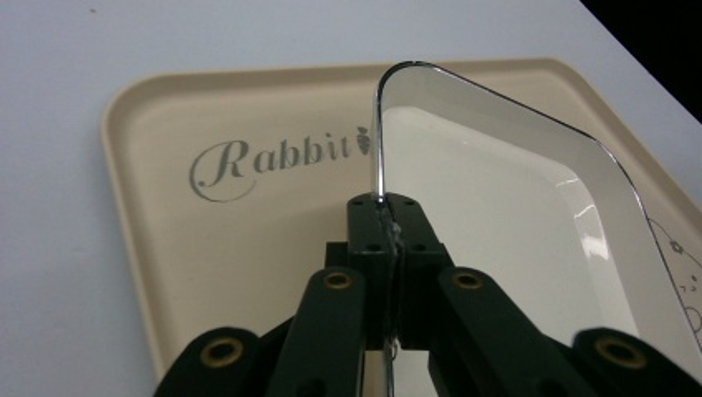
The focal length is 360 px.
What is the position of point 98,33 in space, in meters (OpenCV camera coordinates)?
(-0.126, -0.083, 0.179)

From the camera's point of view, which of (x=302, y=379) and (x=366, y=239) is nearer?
(x=302, y=379)

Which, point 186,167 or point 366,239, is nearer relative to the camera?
point 366,239

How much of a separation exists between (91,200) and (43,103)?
0.052 meters

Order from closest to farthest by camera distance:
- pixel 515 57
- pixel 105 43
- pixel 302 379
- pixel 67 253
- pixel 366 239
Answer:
pixel 302 379, pixel 366 239, pixel 67 253, pixel 105 43, pixel 515 57

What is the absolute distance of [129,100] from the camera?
0.157 meters

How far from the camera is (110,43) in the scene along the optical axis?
179mm

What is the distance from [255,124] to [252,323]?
98mm

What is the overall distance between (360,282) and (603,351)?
0.134 feet

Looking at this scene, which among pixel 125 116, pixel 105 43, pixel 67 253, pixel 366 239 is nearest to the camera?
pixel 366 239

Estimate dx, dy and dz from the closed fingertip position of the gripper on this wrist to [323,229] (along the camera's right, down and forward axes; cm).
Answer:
(-2.3, 0.8, 5.6)

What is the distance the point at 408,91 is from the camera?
0.157 metres

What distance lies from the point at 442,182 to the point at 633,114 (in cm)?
32.5

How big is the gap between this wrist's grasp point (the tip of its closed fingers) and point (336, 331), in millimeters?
59

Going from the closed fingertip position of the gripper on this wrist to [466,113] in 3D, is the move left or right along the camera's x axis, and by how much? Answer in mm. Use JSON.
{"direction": "right", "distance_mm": 44}

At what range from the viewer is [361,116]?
0.705 feet

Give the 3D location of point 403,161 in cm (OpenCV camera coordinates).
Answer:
(2.3, -1.6, 15.3)

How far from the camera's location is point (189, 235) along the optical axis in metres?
0.144

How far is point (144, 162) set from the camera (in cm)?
15.2

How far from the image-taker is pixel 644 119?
1.190 feet

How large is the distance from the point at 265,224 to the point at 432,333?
0.101m

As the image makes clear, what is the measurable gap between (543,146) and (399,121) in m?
0.082

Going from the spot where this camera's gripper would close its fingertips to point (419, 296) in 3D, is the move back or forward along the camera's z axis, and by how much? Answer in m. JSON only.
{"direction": "back", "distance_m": 0.035}

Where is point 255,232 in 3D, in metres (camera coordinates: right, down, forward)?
(-0.040, 0.015, 0.155)

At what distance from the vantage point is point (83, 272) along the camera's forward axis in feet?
0.413

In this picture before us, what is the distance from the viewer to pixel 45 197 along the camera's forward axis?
0.438ft

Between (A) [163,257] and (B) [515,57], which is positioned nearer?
(A) [163,257]
